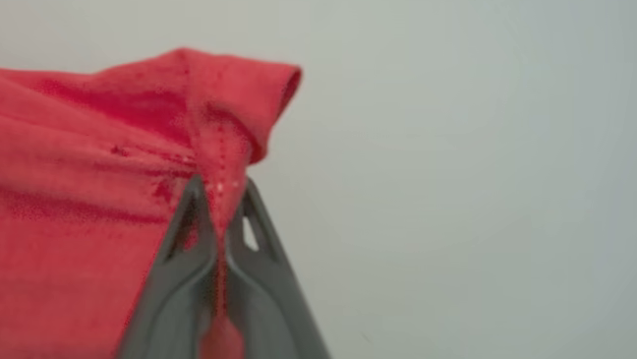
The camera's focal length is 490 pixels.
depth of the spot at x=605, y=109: 0.335 m
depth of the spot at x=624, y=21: 0.314 m
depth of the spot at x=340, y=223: 0.354 m
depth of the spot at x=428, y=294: 0.388 m
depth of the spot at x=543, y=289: 0.393 m
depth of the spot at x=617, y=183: 0.359 m
